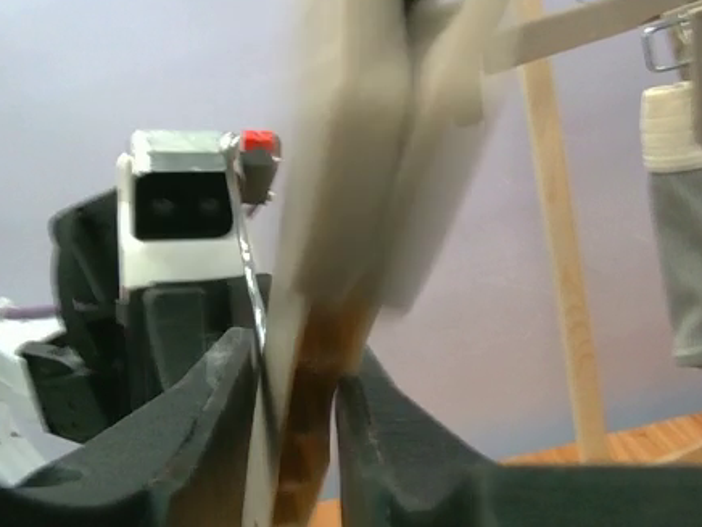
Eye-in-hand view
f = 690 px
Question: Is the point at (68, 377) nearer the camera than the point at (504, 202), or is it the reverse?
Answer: The point at (68, 377).

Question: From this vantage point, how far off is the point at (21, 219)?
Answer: 29.2 inches.

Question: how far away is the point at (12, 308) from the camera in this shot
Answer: 18.0 inches.

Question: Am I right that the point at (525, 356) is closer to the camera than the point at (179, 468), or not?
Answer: No.

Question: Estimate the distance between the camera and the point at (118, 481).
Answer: 2.7 inches.

